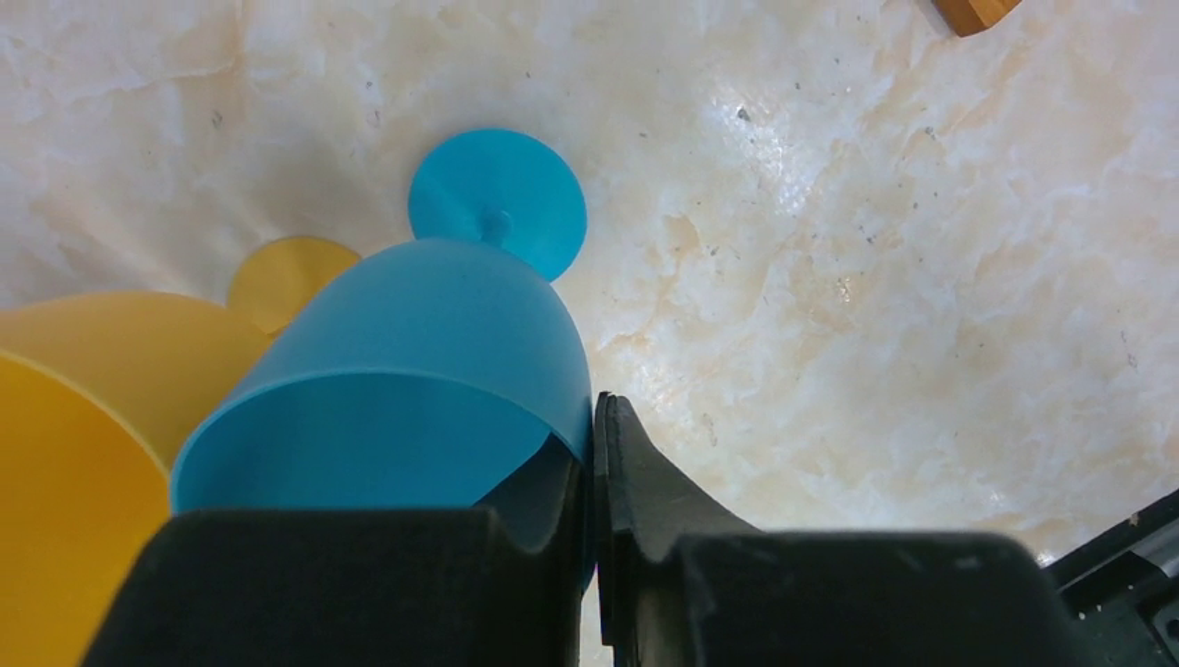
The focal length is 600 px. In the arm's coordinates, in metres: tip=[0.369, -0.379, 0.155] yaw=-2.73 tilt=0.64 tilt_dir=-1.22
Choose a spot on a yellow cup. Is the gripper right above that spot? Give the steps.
Yellow cup: at (124, 361)
Where the gripper would land: (587, 310)
Error right in the image ≈ -0.100 m
Error up in the image ≈ 0.019 m, ignoring height (the point only appears below the landing spot because of the viewpoint)
Image right, in the arm's axes = (cos(yaw), sin(yaw)) = (cos(-2.73), sin(-2.73)) = (-0.916, -0.400)
Image up, in the arm's axes = (-sin(yaw), cos(yaw)) = (0.400, -0.916)
Move = error right × image right + error up × image up = -0.100 × (-0.916, -0.400) + 0.019 × (0.400, -0.916) = (0.099, 0.023) m
Target = tip + move = (0.369, -0.379) + (0.099, 0.023) = (0.468, -0.356) m
Distance to move = √(0.099² + 0.023²) = 0.102 m
Lined up (within 0.02 m)? 0.102 ≥ 0.02, so no
